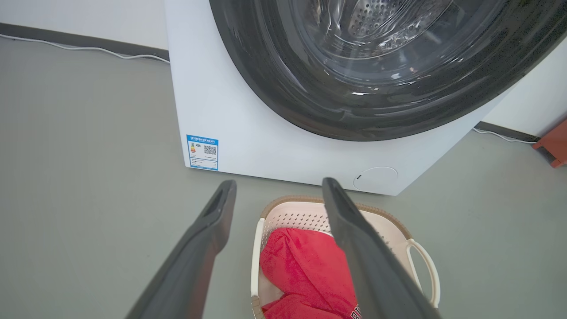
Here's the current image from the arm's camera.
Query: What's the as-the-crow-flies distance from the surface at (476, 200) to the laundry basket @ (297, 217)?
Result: 66.4 cm
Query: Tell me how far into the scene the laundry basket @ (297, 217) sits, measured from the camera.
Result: 42.4 cm
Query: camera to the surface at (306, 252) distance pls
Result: 38.9 cm
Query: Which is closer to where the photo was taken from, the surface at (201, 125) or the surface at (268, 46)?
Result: the surface at (268, 46)
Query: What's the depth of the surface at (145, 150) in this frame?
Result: 54.5 cm
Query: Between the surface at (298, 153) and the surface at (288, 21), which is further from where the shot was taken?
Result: the surface at (298, 153)
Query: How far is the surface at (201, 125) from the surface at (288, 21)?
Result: 25.0 cm
